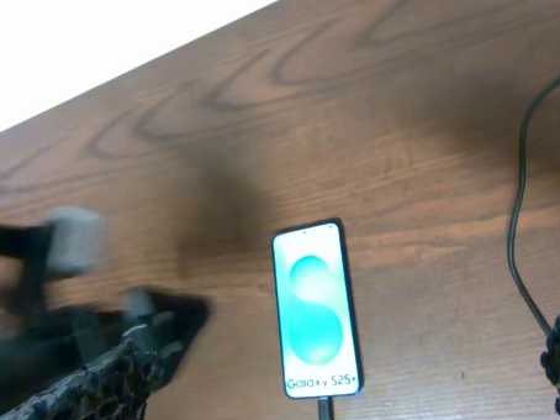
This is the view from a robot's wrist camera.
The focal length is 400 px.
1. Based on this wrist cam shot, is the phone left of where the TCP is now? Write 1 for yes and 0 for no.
1
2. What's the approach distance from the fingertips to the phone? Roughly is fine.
22 cm.
